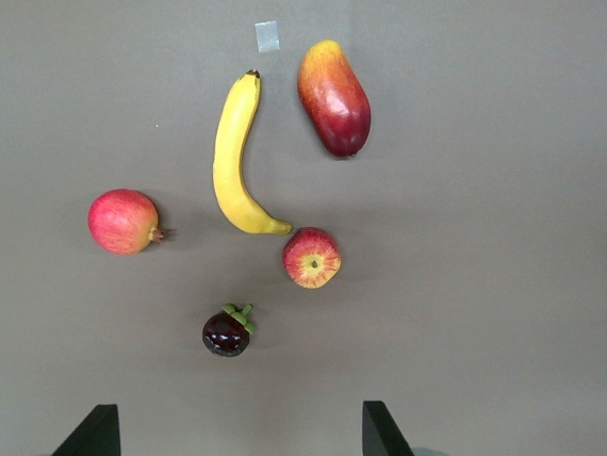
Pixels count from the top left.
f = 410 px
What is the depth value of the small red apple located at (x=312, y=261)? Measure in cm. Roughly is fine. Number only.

47

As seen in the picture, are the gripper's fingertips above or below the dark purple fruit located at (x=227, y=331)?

below

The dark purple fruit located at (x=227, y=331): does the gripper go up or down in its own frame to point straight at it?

down

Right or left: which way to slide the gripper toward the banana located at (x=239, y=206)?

left

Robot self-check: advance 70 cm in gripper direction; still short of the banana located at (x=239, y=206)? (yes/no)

no

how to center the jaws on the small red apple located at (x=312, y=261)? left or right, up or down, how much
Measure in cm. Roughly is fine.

6 right, 3 up

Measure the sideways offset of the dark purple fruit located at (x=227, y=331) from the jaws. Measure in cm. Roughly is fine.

4 left

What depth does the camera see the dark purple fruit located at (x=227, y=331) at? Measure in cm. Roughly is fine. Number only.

52

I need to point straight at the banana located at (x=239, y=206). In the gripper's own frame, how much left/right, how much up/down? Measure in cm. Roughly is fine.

3 left, 9 up

